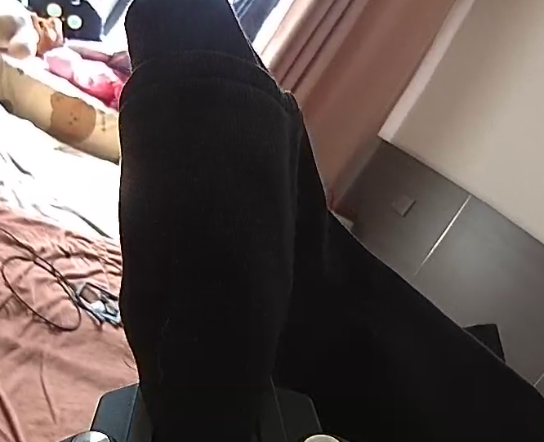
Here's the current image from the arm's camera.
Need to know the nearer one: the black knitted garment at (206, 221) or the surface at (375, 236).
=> black knitted garment at (206, 221)
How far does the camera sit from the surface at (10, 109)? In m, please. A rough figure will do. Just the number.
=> 1.6
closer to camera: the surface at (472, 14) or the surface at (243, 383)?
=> surface at (243, 383)
